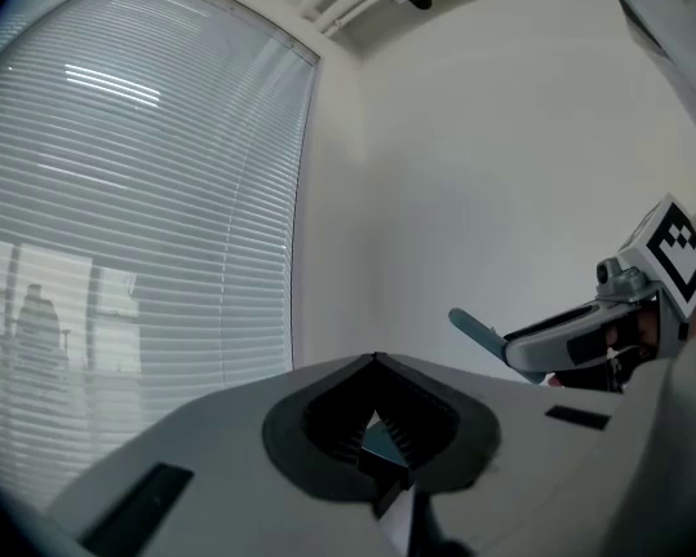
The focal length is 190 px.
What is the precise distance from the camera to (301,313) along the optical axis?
47.0cm

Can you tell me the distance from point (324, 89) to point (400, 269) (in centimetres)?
85.4

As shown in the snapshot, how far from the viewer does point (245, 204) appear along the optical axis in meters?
0.422

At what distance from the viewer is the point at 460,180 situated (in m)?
0.470

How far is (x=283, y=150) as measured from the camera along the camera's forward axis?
0.504 metres

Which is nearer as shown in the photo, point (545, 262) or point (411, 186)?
point (545, 262)

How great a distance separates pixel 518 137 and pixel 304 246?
0.680 m

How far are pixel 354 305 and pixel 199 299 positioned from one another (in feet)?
1.305

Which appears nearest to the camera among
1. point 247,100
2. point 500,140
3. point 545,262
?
point 545,262

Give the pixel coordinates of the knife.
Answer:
(471, 326)

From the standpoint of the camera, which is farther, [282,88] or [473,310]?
[282,88]

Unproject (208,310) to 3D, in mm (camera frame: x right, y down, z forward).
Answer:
(-276, 67, 348)

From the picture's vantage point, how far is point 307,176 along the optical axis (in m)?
0.540

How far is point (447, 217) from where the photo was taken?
496 mm

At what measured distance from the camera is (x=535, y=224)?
0.331 meters

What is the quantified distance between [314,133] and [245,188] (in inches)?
13.73

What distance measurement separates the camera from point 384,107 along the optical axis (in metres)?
0.708

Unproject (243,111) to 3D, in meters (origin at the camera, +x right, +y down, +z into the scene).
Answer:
(-0.312, -0.464, 0.414)
